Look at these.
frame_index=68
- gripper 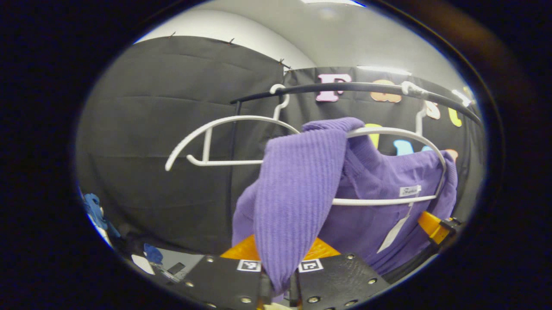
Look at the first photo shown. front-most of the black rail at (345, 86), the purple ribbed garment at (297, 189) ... purple ribbed garment
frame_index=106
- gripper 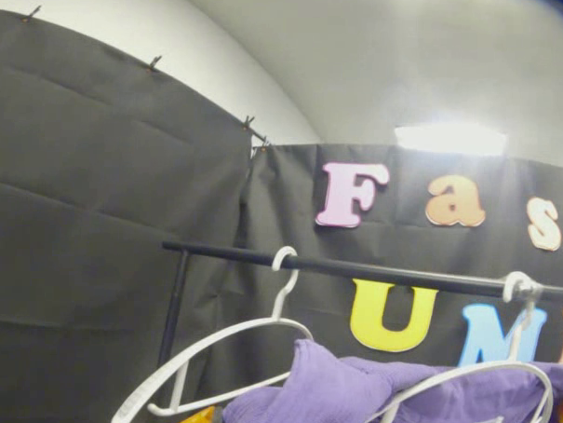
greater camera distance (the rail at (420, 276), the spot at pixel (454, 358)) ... spot at pixel (454, 358)
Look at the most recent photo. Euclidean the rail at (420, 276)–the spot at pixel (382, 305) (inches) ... 32.9
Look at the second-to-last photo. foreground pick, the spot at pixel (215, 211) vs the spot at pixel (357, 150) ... spot at pixel (357, 150)
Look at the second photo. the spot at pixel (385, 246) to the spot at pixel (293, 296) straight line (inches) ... 16.8
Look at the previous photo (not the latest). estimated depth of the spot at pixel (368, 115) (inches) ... 31.9
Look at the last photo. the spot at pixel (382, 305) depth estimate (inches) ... 39.6
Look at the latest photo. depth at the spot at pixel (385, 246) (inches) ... 43.8
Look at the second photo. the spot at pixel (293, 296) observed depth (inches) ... 43.4
